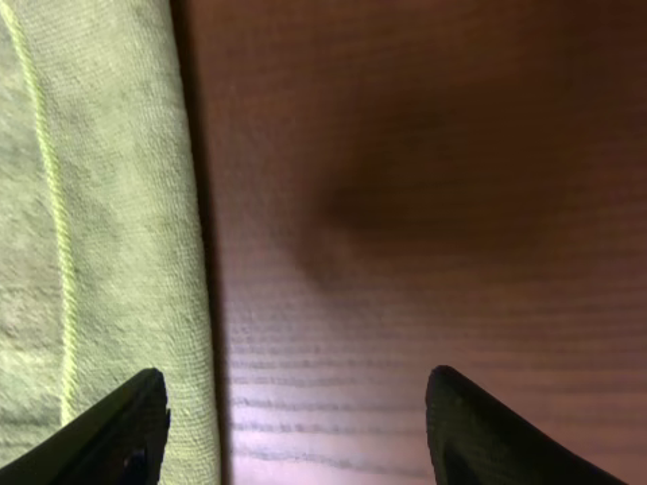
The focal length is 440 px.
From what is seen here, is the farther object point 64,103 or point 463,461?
point 64,103

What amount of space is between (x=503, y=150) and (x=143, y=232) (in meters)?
0.12

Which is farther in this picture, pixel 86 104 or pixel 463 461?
pixel 86 104

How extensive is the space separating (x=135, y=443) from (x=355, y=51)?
0.13 metres

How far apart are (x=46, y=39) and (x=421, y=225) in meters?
0.15

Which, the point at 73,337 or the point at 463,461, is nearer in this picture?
the point at 463,461

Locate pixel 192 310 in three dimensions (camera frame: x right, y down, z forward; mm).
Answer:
(-44, 23, 142)

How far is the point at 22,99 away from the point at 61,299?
0.249 ft

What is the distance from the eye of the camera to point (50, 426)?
6.31 inches

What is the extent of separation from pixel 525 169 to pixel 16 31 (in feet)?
0.60

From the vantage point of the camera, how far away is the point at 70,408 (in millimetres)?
153

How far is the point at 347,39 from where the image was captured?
14.2 centimetres

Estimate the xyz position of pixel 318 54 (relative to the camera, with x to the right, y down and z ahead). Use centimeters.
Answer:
(-0.2, -6.2, 14.3)

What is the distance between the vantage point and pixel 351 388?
0.15m

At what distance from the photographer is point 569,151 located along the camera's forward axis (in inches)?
5.48

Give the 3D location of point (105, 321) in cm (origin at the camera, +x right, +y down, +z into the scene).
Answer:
(-7.7, 2.8, 14.9)

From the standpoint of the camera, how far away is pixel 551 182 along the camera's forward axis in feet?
0.46

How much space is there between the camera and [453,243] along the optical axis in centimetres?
14.4

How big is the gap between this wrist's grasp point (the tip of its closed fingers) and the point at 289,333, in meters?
0.06

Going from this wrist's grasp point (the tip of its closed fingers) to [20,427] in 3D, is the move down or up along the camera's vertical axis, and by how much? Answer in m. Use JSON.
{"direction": "down", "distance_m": 0.038}

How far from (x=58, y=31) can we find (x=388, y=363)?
0.17 m

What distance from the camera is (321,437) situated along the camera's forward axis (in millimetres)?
152

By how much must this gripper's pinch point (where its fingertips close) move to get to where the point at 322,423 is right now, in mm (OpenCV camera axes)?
(7, 28, 57)

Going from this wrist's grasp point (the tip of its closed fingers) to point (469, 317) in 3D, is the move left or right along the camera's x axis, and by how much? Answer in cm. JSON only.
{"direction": "right", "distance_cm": 5.4}

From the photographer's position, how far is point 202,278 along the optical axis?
147mm
